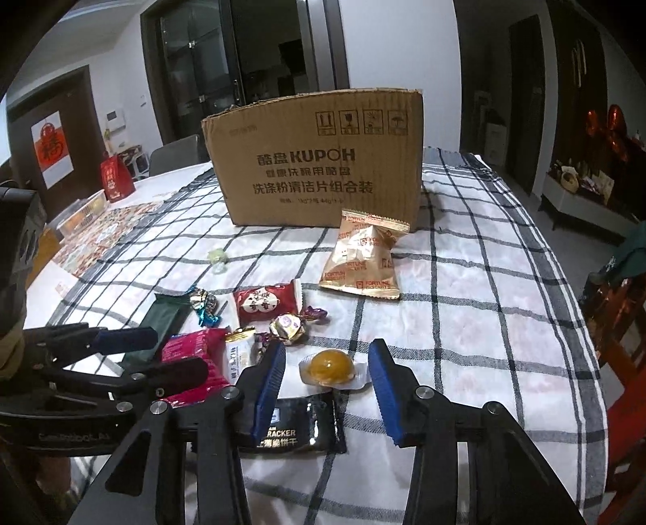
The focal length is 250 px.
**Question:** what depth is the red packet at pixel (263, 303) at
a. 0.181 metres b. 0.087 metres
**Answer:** a

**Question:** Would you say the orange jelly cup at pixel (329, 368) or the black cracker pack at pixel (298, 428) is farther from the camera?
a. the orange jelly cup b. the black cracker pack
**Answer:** a

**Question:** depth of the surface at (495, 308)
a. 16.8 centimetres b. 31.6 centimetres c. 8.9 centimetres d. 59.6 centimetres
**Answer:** a

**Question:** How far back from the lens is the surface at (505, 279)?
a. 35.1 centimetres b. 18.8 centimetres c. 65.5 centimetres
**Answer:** b

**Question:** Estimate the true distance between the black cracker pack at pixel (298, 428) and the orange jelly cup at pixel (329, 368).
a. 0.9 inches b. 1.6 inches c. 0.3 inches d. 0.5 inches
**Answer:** b

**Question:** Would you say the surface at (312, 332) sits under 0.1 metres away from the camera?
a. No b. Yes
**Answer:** a

